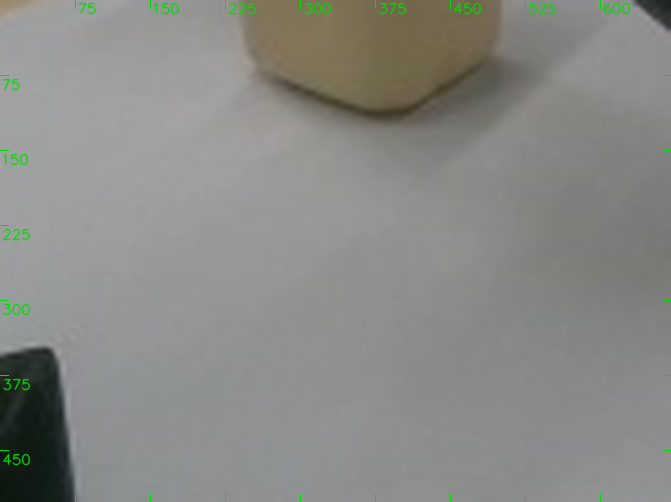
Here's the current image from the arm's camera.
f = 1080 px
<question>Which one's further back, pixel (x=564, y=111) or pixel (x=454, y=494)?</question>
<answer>Pixel (x=564, y=111).</answer>
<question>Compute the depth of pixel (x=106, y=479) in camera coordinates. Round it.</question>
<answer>27 cm.</answer>
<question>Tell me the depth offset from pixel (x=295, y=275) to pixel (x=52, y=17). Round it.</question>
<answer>15 cm.</answer>
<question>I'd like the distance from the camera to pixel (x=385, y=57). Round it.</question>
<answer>39 cm.</answer>
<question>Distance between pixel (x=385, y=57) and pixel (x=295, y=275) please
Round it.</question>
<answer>10 cm.</answer>
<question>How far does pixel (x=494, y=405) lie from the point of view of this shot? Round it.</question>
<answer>28 cm.</answer>
